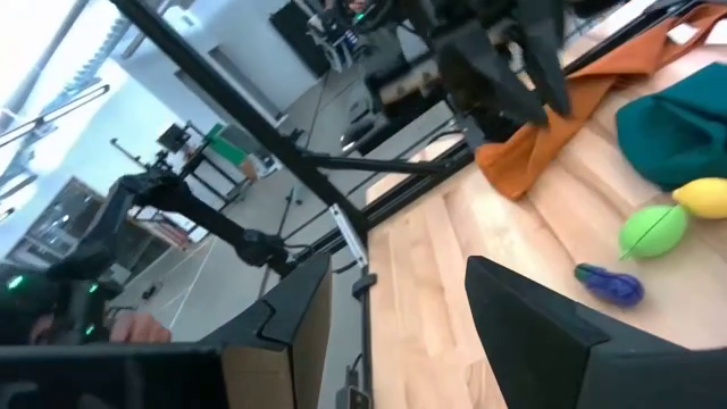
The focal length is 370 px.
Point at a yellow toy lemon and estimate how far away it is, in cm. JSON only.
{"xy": [700, 194], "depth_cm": 38.4}
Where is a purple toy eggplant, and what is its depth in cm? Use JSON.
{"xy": [617, 288], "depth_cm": 38.5}
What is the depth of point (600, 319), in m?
0.068
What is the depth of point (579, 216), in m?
0.508
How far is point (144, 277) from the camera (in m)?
5.882
